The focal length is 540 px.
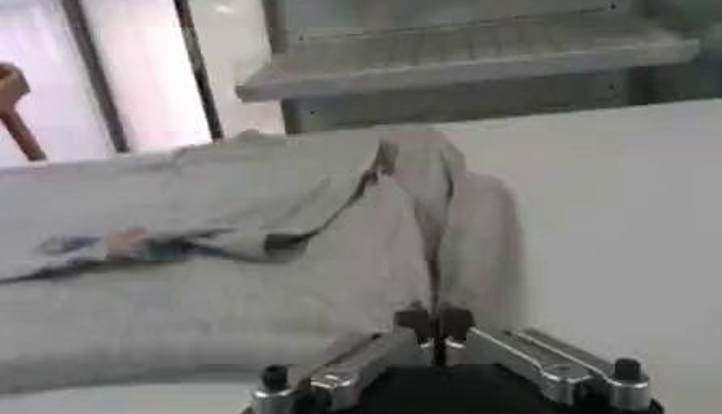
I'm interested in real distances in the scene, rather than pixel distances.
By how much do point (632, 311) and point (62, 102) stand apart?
2032 mm

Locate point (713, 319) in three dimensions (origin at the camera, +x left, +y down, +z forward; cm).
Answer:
(-16.2, 5.2, 22.9)

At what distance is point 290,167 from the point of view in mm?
470

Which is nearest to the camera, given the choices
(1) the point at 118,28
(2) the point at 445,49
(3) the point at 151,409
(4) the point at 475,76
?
(3) the point at 151,409

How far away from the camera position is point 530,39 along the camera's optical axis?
1.10m

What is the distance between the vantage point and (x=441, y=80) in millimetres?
1023

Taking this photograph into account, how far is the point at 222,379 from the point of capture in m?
0.26

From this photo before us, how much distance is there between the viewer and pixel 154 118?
1.84 meters

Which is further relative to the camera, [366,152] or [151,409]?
[366,152]

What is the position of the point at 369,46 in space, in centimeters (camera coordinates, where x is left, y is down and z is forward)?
(-2.4, -37.3, 124.9)

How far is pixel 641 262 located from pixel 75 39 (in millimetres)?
1892

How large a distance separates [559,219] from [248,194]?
23.7cm

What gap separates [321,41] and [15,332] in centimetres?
118.6

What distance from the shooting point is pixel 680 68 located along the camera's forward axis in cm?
105.5

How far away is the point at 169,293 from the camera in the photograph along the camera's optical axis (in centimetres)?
32.3

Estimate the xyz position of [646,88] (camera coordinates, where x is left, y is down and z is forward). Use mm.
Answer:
(-705, -294, 1249)

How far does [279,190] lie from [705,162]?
0.32m

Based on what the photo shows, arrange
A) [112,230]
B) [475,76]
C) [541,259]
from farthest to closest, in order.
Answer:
[475,76] > [112,230] > [541,259]

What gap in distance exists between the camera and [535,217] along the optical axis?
33.7cm

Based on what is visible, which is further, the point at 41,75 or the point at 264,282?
the point at 41,75

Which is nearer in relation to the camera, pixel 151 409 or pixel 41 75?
pixel 151 409

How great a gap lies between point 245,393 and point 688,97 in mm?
1106

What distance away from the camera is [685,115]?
45.6cm
